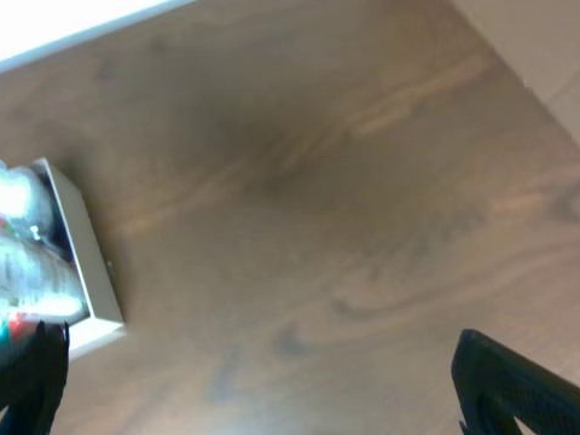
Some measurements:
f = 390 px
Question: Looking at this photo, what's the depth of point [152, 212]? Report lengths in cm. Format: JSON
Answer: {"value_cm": 49.3}

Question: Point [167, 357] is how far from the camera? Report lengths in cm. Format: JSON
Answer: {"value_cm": 43.6}

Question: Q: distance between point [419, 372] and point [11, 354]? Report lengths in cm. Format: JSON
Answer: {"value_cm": 45.2}

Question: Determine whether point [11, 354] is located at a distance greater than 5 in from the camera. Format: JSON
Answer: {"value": false}

